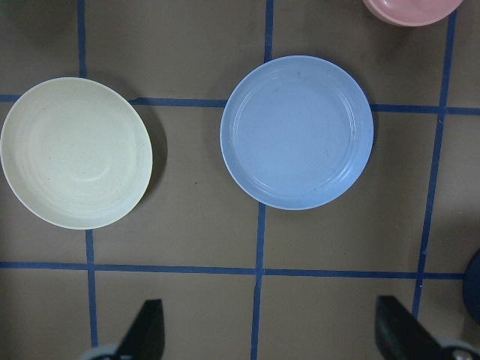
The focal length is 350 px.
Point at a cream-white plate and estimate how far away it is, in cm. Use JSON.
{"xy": [76, 146], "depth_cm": 47.6}
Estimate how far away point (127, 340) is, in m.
0.115
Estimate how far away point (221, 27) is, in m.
0.458
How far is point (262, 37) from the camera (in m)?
0.461
